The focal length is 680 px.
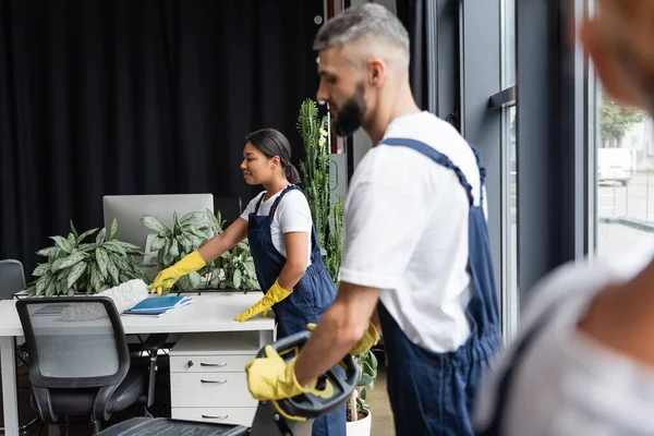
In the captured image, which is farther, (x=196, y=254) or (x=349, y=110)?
(x=196, y=254)

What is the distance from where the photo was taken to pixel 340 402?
1.39 m

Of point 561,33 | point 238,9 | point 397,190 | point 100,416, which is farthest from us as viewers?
point 238,9

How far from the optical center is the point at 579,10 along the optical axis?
69 centimetres

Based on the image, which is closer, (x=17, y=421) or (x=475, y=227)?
(x=475, y=227)

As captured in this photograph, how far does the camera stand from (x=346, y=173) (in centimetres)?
548

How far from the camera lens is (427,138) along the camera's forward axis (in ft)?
4.51

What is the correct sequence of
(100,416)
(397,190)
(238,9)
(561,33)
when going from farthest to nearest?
1. (238,9)
2. (100,416)
3. (561,33)
4. (397,190)

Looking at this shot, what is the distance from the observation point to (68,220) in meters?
6.18

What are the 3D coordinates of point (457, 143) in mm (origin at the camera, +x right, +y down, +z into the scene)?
(274, -157, 1424)

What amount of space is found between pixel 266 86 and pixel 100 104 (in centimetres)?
151

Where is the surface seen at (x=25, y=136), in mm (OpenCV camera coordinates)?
(-2721, -733, 6117)

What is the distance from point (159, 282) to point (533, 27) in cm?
217

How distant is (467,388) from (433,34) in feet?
8.80

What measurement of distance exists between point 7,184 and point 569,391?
255 inches

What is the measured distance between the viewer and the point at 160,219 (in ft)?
12.2

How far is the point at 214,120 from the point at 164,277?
3120 mm

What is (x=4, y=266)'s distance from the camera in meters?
4.03

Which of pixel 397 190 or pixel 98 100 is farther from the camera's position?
pixel 98 100

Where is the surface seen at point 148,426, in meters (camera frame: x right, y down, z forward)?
(-0.49, 0.57, 1.86)

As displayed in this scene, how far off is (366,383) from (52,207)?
410 centimetres

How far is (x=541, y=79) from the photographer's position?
170 centimetres

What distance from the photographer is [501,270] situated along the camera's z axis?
306cm
